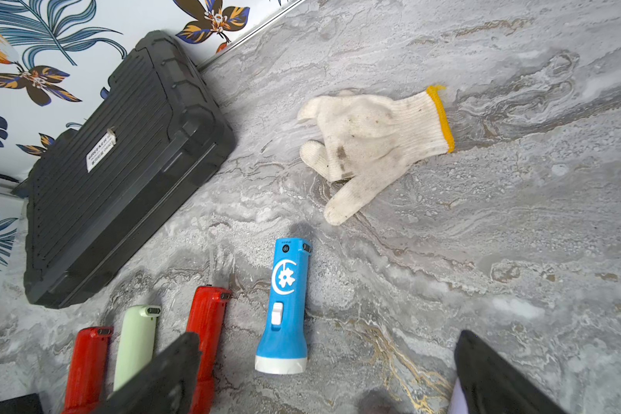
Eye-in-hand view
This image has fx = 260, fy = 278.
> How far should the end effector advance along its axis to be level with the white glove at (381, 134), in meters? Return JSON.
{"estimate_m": 0.216}
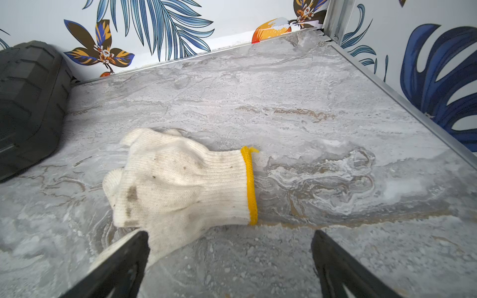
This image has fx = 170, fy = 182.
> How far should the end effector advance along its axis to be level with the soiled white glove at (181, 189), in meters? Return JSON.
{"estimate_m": 0.060}
